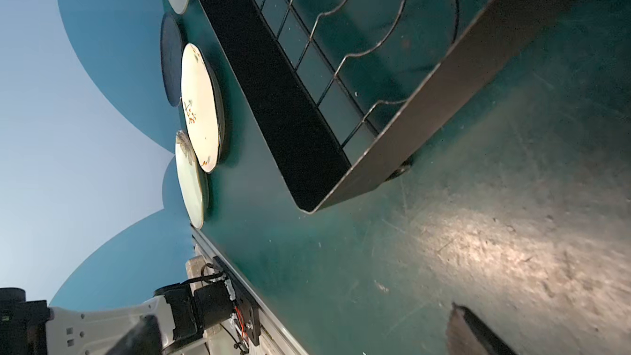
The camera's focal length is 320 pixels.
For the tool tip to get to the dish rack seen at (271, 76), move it 2 cm left, 3 cm up and 17 cm forward.
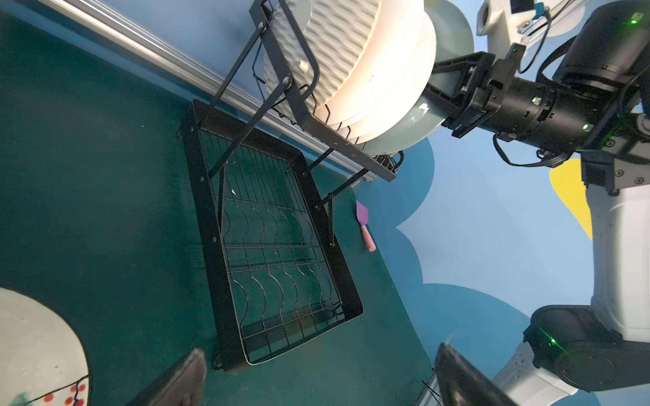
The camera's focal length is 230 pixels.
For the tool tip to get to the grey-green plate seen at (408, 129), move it 12 cm right, 6 cm up and 26 cm forward.
